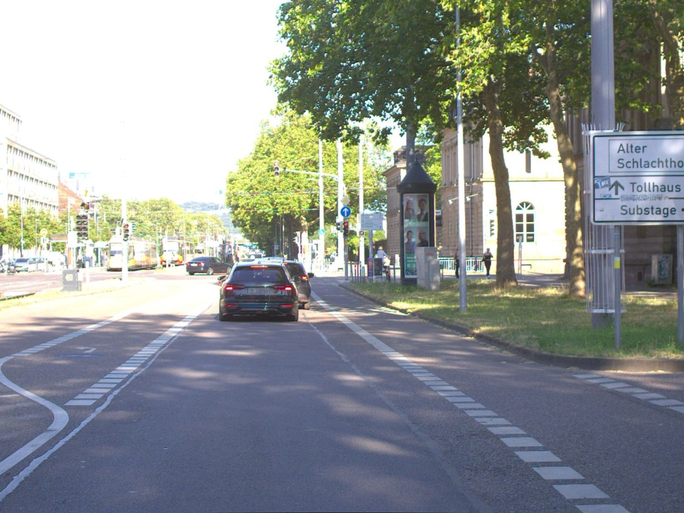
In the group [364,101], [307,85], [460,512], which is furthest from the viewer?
[364,101]

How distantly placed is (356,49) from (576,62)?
7069mm

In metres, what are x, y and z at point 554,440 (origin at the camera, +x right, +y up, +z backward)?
(1.60, -1.37, -11.02)

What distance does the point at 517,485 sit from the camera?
897 cm

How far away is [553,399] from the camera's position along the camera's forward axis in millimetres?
14503

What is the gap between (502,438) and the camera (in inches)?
437

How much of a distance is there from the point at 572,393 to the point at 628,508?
7041 mm

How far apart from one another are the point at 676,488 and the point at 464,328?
71.1ft

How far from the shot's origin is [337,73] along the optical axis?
4854 centimetres

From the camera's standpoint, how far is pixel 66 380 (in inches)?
667

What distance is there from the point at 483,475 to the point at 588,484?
773 millimetres

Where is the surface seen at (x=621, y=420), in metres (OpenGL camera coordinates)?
(2.35, -1.37, -12.34)

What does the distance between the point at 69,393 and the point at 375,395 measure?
125 inches

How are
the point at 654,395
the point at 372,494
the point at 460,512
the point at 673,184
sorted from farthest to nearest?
1. the point at 673,184
2. the point at 654,395
3. the point at 372,494
4. the point at 460,512

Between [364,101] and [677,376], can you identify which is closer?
[677,376]

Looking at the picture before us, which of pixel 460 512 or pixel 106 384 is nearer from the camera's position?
pixel 460 512

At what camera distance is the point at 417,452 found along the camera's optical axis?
33.8 feet

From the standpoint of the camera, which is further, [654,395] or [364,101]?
[364,101]

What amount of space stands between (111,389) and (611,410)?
5586 millimetres

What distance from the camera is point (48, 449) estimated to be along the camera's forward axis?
416 inches

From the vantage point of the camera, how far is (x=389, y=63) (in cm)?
4780

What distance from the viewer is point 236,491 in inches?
342

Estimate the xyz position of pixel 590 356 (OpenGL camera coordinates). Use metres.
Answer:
(3.24, -1.29, -19.12)
